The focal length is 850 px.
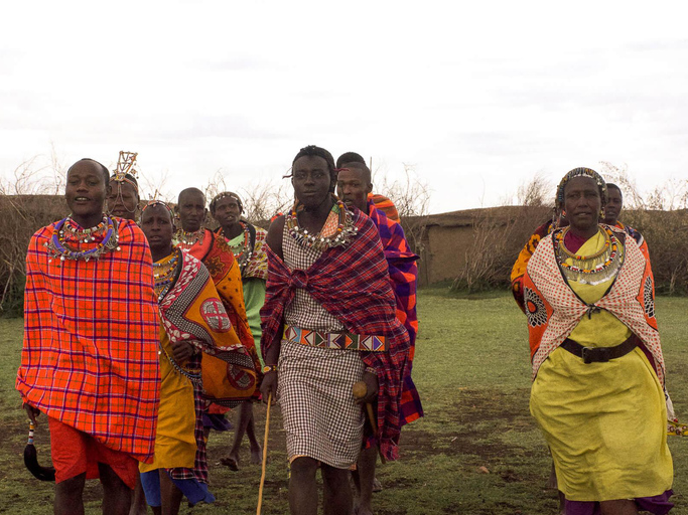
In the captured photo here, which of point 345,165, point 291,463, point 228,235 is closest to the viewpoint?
point 291,463

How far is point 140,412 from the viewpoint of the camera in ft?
14.4

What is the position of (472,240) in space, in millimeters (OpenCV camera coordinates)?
(3929, -507, 25822)

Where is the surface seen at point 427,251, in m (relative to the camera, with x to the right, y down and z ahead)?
(2.62, -0.17, 26.54)

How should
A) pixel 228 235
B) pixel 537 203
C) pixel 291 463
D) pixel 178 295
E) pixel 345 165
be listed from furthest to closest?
pixel 537 203 → pixel 228 235 → pixel 345 165 → pixel 178 295 → pixel 291 463

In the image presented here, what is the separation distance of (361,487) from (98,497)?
6.13 feet

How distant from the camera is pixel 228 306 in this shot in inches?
238

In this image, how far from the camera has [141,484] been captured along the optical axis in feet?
17.6

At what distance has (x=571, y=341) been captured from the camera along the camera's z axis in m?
4.63

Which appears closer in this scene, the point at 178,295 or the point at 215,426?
the point at 178,295

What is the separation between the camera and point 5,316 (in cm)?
1883

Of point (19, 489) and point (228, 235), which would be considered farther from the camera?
point (228, 235)

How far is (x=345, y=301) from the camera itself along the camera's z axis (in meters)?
4.50

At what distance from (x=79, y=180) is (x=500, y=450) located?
4257 millimetres

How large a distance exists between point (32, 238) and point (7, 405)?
5.32 m

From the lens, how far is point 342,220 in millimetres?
4649

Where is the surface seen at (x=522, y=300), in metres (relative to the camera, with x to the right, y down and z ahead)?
(1.19, 0.28, 5.64)

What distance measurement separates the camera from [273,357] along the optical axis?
4711 millimetres

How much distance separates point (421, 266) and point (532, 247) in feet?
69.7

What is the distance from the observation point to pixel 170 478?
5126 mm

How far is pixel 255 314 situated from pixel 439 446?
6.50ft

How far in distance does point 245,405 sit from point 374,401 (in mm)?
2452

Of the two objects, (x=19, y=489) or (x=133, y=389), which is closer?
(x=133, y=389)
